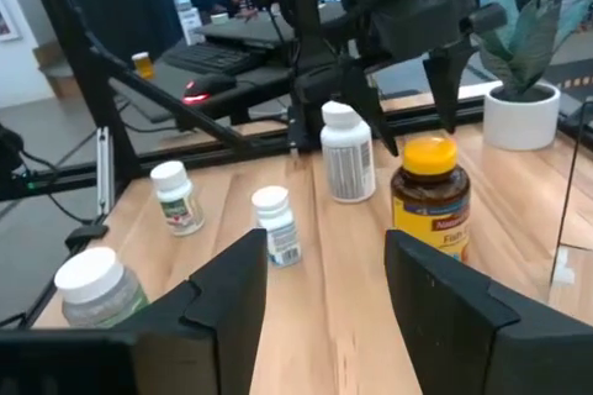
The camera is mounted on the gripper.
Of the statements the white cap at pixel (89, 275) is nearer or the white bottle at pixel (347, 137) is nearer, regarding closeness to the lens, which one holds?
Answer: the white cap is nearer
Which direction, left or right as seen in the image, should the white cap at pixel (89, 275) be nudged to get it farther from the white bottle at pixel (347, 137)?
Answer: left
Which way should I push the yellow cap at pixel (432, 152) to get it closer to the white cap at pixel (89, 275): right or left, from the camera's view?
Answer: left
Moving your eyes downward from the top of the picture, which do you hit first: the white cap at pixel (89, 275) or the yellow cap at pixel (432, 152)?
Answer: the yellow cap
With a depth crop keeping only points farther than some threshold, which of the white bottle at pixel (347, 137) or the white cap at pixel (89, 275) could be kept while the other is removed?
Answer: the white bottle
